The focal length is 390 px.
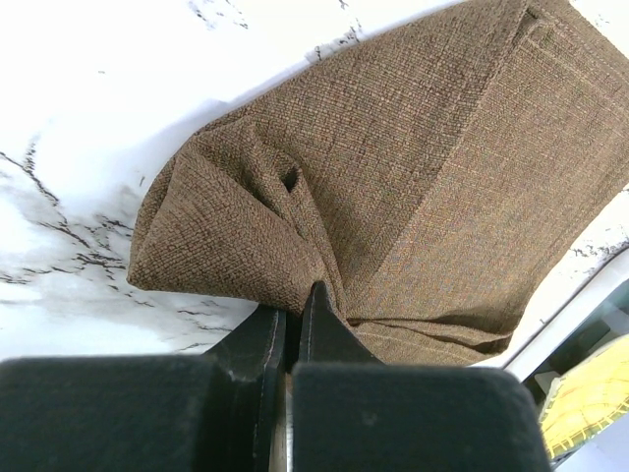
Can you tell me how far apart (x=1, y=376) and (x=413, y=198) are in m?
0.138

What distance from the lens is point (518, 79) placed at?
0.491ft

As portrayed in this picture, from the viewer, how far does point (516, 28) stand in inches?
5.04

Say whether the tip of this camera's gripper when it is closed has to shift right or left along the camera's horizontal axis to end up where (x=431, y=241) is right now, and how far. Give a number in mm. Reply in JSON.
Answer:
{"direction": "right", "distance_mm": 60}

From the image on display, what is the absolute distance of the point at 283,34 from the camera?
10.9cm

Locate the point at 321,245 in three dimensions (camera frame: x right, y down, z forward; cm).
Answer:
(0.2, 0.2, 14.6)

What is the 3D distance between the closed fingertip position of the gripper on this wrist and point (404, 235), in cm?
5.0

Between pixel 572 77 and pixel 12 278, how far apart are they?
22.2 cm

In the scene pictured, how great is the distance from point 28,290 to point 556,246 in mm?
264

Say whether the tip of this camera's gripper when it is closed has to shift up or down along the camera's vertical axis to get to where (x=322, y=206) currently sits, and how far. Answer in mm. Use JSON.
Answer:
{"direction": "up", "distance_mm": 31}

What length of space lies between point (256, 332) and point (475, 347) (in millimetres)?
206

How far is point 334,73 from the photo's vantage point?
0.118 m

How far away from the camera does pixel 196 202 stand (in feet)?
0.355

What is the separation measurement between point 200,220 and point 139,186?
0.027 meters

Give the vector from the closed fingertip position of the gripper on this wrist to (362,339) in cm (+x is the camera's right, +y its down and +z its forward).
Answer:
(3.0, 3.2, 4.9)

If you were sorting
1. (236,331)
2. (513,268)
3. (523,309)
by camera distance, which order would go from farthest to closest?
1. (523,309)
2. (513,268)
3. (236,331)

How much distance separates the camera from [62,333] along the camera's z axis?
0.452 feet

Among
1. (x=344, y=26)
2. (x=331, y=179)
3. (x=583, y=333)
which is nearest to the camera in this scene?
(x=344, y=26)

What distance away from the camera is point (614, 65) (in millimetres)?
164

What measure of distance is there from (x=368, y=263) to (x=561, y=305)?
22.3 cm

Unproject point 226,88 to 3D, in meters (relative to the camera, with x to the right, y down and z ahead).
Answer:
(-0.026, -0.045, 0.112)

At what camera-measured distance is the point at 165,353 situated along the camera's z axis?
0.166 m

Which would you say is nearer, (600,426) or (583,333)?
(583,333)

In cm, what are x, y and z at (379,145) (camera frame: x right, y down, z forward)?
(2.2, -3.4, 13.5)

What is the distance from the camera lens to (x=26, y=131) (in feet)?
0.323

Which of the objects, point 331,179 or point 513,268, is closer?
point 331,179

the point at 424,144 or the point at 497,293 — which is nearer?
the point at 424,144
